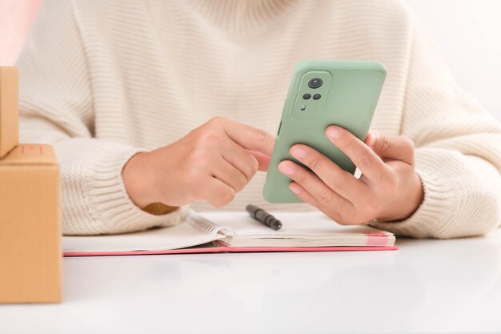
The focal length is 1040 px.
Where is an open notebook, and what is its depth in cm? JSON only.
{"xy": [235, 235], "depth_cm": 102.2}
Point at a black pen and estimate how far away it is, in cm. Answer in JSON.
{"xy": [263, 217], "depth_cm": 112.0}
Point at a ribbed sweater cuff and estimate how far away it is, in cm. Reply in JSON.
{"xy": [118, 198], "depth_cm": 111.1}
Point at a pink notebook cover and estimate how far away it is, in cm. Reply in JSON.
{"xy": [229, 251], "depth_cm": 102.1}
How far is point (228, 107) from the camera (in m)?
1.444
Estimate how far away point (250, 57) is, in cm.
145.5
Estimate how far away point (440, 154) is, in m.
1.193
